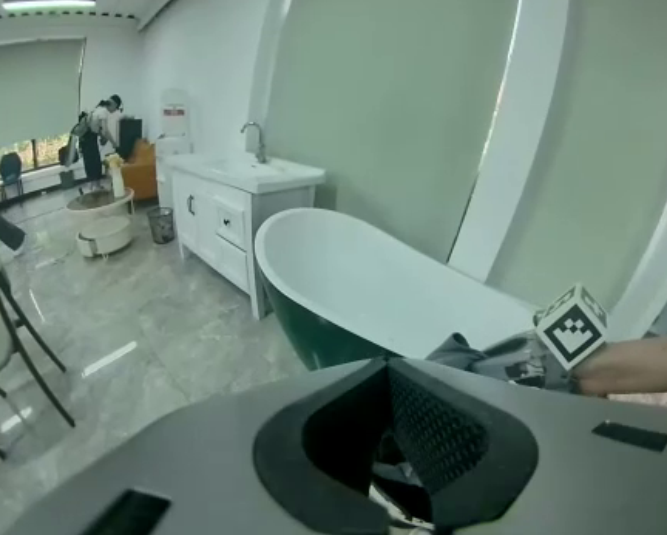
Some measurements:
The pale roller blinds located at <382, 76> — depth, in meters? Leave out the unit.
Answer:
1.050
Which has the larger distance to the camera, point <431, 246> or point <439, 263>?
Answer:
point <431, 246>
Please tell me the depth of point <332, 277> as seen from the camera. Measure in meters. Leave out the unit.
Answer:
1.223
What's the range from the camera to point <368, 252>, in meters? Leave out the unit.
Answer:
1.231
Point <308, 73> or point <519, 262>: which one is farther away from the camera?
Answer:
point <308, 73>
What's the camera's distance to point <576, 277>, in meters? Leave out the unit.
Answer:
0.820
how far between point <439, 263> and the pale roller blinds located at <382, 76>
Measure in meters. Leave out the unit.
Answer:
1.104
